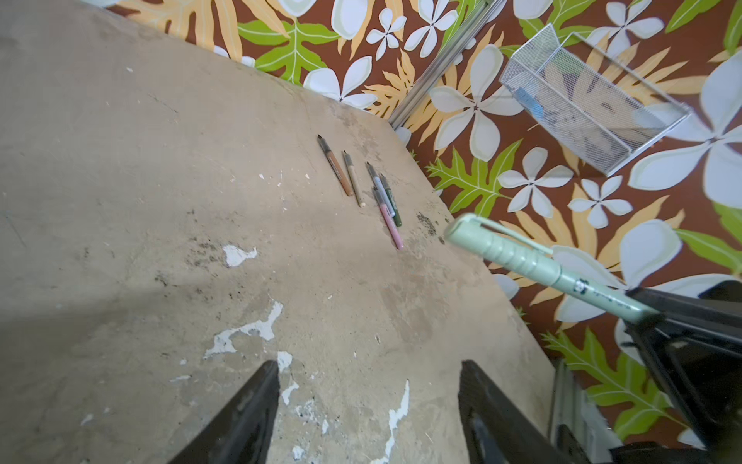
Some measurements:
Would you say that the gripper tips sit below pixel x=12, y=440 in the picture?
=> No.
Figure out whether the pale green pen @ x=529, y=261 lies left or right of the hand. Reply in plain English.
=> For alignment with the pale green pen @ x=529, y=261, the direction of travel is right.
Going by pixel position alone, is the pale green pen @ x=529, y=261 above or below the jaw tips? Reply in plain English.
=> In the picture, the pale green pen @ x=529, y=261 is above the jaw tips.
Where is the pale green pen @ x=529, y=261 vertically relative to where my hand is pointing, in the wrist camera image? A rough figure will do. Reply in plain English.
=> In end-effector coordinates, the vertical delta from the gripper's pointing axis to the pale green pen @ x=529, y=261 is 0.02 m up.
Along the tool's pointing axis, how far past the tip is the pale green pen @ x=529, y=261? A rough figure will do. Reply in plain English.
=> The forward distance from the fingertips along the gripper's pointing direction to the pale green pen @ x=529, y=261 is 0.04 m.
